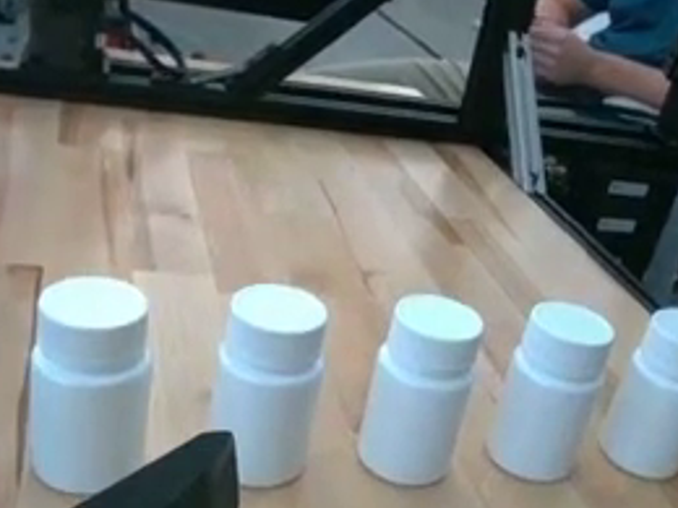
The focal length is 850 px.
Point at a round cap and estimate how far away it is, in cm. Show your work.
Pixel: (95, 306)
Opposite edges: (37, 324), (147, 324)
Apparent size = 147 - 37 = 110 px
Actual size ~ 3.5 cm
Depth = focal length * actual size / apparent size = 850 * 3.5 / 110 = 27.0 cm
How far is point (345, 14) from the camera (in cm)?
76.9
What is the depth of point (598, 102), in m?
1.026
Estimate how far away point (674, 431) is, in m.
0.378
